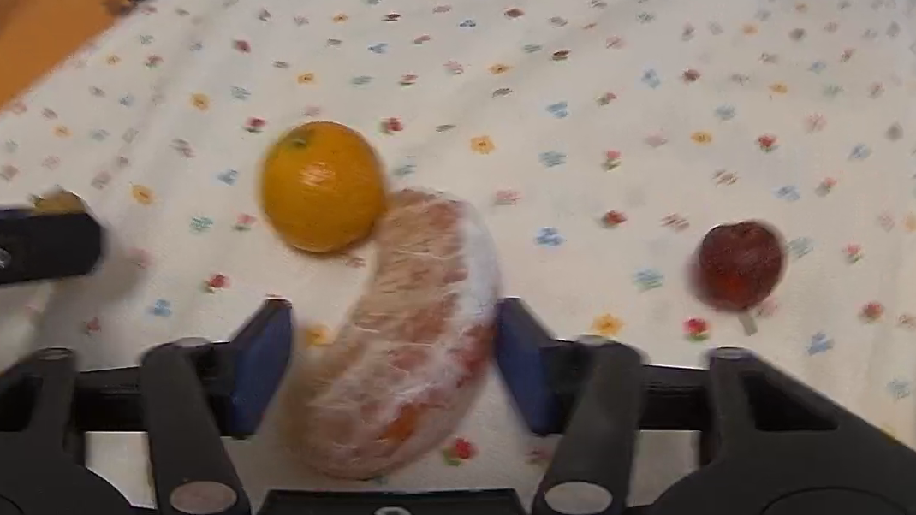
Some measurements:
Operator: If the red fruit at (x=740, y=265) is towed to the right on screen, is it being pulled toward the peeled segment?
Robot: no
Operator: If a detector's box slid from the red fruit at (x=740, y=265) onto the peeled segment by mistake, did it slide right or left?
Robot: left
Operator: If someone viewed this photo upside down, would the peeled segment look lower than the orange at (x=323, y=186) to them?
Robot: no
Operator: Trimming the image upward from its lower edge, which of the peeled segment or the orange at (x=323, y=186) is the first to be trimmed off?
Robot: the peeled segment
